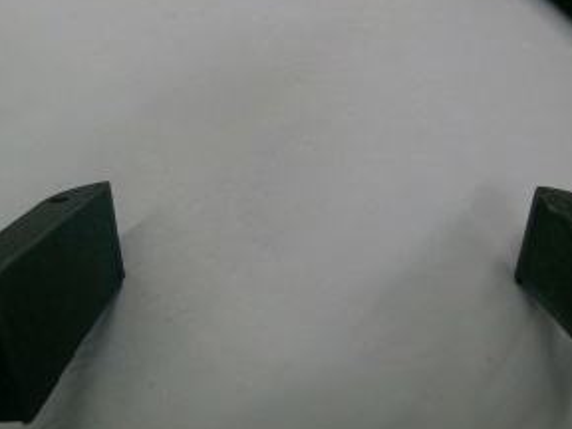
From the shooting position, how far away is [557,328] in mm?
95

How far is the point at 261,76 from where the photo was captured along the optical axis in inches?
4.81

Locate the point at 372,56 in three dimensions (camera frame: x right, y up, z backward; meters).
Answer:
(0.026, 0.047, -0.127)

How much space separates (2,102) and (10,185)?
2.7 centimetres

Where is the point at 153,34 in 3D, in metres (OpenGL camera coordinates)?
(-0.039, 0.053, -0.128)

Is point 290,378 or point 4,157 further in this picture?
point 4,157

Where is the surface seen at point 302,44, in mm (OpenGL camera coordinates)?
(5, 50, -128)

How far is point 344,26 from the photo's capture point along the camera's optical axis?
131 mm

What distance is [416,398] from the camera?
88mm

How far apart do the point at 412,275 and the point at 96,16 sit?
11.8cm

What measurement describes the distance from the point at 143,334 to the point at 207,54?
8.0 centimetres

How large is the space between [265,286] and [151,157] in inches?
1.76

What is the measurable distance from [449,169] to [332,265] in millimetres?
41

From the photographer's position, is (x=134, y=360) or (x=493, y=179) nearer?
(x=134, y=360)

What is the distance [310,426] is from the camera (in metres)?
0.09

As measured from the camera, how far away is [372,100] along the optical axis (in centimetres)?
12.0

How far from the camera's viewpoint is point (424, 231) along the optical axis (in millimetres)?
104

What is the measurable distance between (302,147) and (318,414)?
6.3 centimetres

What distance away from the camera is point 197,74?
12.2 centimetres

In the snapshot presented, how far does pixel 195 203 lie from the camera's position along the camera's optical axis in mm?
106
